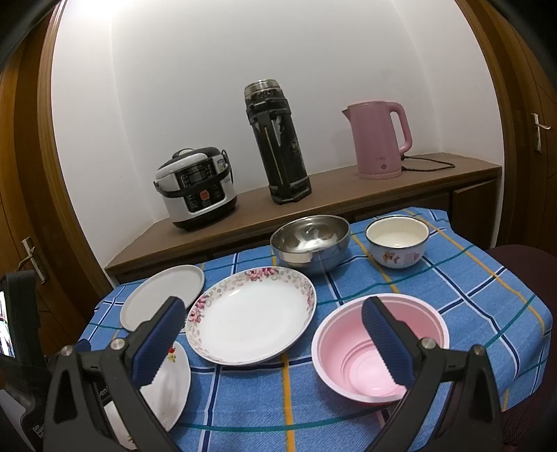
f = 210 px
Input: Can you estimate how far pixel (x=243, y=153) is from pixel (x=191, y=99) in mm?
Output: About 325 mm apart.
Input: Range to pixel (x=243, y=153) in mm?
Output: Around 781 mm.
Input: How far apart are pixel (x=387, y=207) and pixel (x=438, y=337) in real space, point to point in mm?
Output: Just about 398 mm.
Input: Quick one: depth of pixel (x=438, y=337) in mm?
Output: Roughly 126 mm from the viewpoint.
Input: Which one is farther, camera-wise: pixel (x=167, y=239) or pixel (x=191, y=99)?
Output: It's pixel (x=191, y=99).
